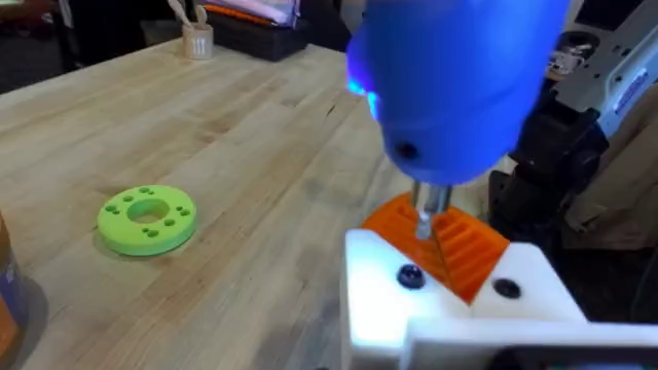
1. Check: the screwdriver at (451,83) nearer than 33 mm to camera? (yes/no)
no
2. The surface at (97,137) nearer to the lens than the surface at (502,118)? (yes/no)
no
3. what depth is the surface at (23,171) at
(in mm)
Looks like 433 mm.
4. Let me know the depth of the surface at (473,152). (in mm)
It's roughly 90 mm from the lens.
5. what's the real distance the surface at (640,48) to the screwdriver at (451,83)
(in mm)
~405 mm
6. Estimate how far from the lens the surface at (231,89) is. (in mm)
692 mm, roughly.
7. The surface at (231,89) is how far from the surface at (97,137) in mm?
They're about 255 mm apart.
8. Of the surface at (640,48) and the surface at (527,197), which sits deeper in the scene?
The surface at (527,197) is further away.
